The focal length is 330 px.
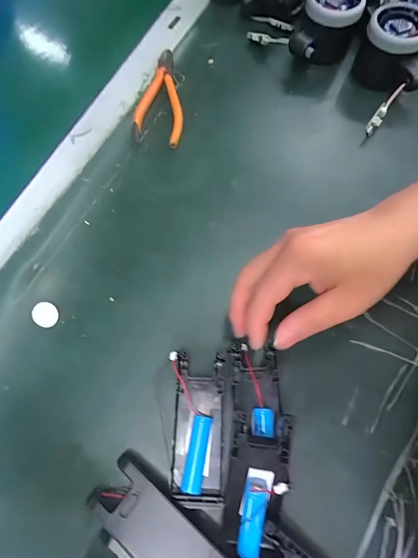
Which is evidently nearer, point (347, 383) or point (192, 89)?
point (347, 383)

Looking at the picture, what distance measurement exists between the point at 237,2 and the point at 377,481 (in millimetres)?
500

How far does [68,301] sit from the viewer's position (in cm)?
28.3

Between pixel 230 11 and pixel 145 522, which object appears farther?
pixel 230 11

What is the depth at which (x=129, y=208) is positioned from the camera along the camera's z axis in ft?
1.031

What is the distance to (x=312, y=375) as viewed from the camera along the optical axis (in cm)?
25.8

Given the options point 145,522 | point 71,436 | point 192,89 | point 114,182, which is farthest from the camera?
point 192,89

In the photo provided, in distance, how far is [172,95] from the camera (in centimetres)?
34.9

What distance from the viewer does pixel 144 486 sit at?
224 mm

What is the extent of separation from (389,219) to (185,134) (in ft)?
0.740

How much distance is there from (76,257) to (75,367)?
96mm

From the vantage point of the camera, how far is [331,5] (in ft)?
1.100

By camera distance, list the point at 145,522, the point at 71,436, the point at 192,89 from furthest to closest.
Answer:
the point at 192,89 → the point at 71,436 → the point at 145,522

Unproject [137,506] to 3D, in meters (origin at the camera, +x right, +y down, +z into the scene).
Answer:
(-0.048, 0.152, 0.218)

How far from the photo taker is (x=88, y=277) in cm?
29.0

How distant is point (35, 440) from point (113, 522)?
83 mm

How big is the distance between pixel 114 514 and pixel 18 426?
0.319 feet

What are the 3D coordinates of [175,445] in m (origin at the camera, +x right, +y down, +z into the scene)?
(-0.025, 0.124, 0.244)

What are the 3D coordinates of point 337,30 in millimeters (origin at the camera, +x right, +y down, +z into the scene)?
(135, -262, 344)

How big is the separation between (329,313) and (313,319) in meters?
0.010

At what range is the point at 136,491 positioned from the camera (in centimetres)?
22.2

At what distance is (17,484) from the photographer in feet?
0.762
